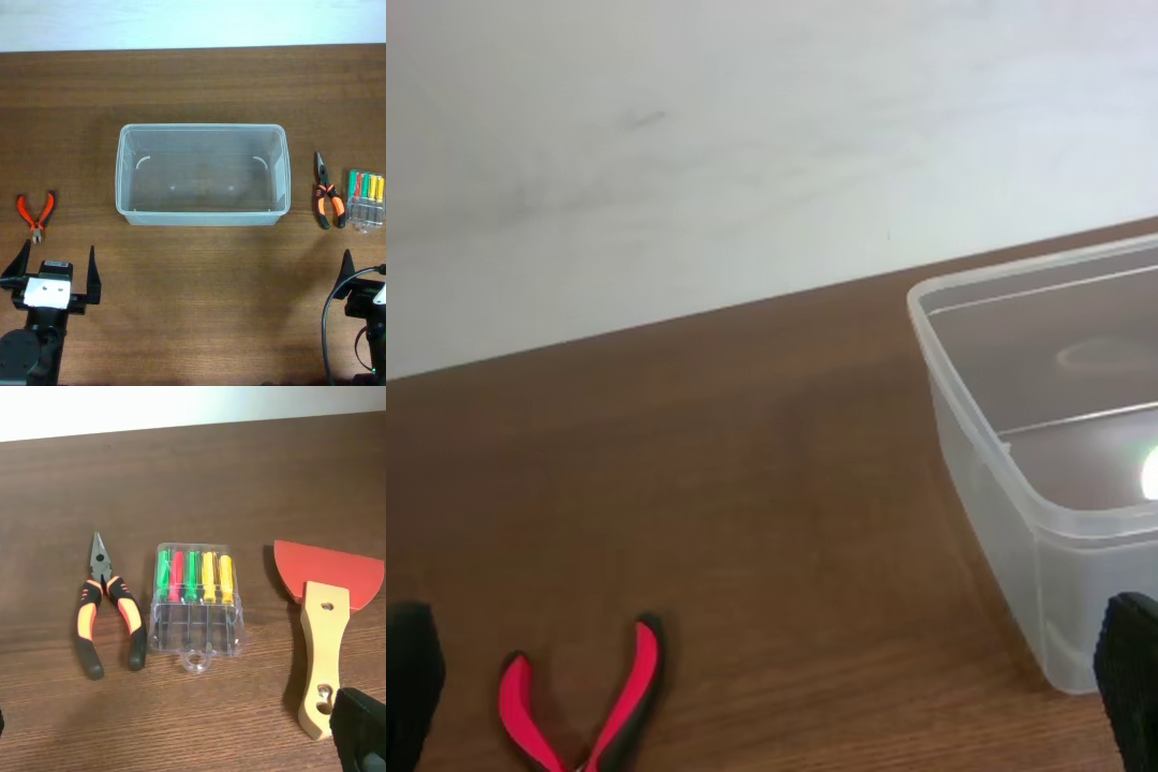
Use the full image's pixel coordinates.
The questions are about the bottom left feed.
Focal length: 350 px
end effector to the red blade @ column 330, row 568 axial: 21.9 centimetres
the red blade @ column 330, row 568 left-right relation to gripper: right
